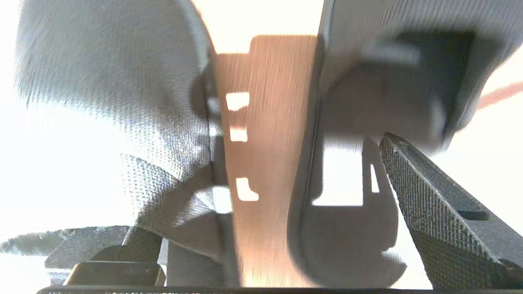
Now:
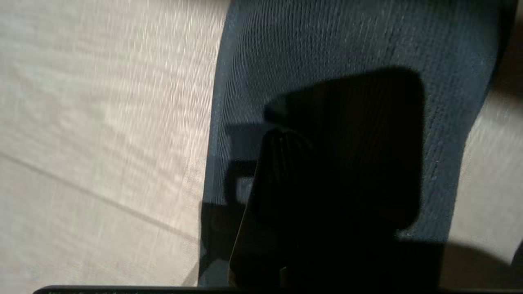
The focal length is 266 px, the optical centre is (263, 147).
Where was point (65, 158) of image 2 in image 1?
out of view
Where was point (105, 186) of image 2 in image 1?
out of view
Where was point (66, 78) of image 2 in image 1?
out of view
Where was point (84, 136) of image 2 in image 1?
out of view
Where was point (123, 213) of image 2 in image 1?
out of view
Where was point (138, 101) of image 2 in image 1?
out of view
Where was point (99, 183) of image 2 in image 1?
out of view
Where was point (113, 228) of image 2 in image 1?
out of view
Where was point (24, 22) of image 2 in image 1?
out of view
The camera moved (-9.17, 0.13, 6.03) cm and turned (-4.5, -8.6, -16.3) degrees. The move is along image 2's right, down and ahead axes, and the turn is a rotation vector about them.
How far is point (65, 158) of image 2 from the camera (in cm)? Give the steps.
Same point in image 1: out of view, so can't triangulate
Depth ≈ 14.9 cm
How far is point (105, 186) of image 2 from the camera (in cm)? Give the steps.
Same point in image 1: out of view, so can't triangulate
Depth ≈ 14.8 cm
